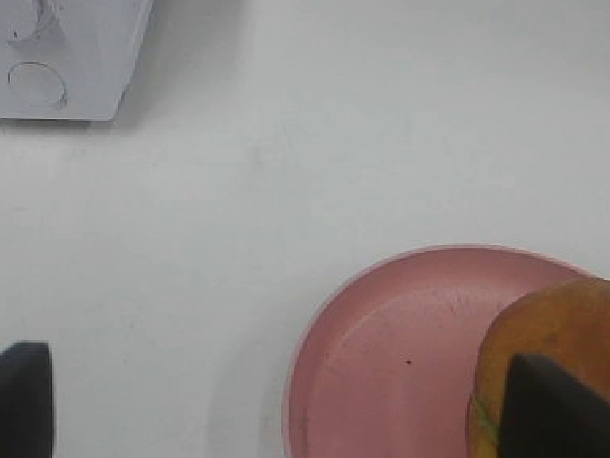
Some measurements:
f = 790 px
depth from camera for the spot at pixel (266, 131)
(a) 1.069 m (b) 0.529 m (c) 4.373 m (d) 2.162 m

b

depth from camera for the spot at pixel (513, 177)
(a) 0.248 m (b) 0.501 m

b

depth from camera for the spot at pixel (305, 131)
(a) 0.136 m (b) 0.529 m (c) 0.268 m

b

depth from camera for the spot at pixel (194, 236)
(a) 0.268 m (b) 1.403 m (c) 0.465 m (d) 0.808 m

c

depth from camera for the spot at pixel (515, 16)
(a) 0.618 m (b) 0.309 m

a

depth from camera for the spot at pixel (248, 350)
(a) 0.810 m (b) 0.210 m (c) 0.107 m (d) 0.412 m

d

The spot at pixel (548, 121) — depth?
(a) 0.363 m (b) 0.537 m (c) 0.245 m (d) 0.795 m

b

